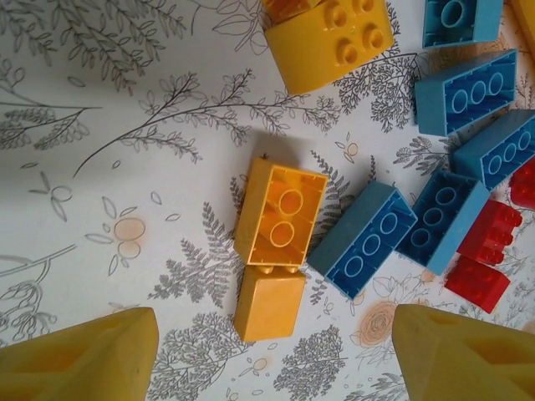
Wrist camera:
Sideways distance, fingertips to the blue brick at pixel (372, 227), in inches? Reply in plain English.
For the fingers to line up with the blue brick at pixel (372, 227), the hand should shift 2.3 inches right.
Identify whether the orange-yellow brick at pixel (320, 45) is left or right of the gripper in the image. Reply in plain English.
In this image, the orange-yellow brick at pixel (320, 45) sits on the gripper's right.
Is the yellow brick at pixel (272, 290) less than 2 inches from where the fingers end? True or false?
False.
What's the remaining forward stroke to the orange-yellow brick at pixel (320, 45), in inches? Reply in plain English.
Only counting the approach direction, the orange-yellow brick at pixel (320, 45) is forward of the fingertip plane by 3.4 inches.
Looking at the wrist feed, should the fingers be moved up or down to point at the orange-yellow brick at pixel (320, 45)? Reply in plain English.
In my own camera frame, to point at the orange-yellow brick at pixel (320, 45) I have to go up.
Camera distance of the blue brick at pixel (372, 227), in inches? Reply in plain English.
The blue brick at pixel (372, 227) lies at roughly 7.5 inches from the camera.
